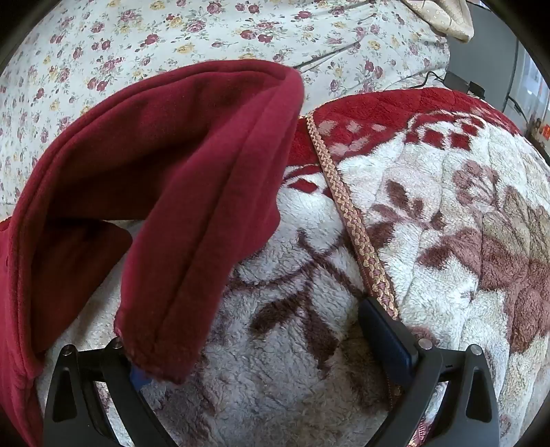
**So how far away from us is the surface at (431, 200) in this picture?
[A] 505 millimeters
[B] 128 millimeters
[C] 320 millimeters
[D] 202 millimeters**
B

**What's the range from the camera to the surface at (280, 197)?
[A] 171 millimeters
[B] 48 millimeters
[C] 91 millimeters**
A

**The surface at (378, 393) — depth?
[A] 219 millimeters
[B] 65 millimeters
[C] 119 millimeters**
B

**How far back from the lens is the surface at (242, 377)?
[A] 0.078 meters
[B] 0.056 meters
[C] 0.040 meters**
A

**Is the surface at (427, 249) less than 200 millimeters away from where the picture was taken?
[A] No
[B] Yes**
B

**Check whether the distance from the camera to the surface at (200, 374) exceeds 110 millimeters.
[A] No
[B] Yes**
A

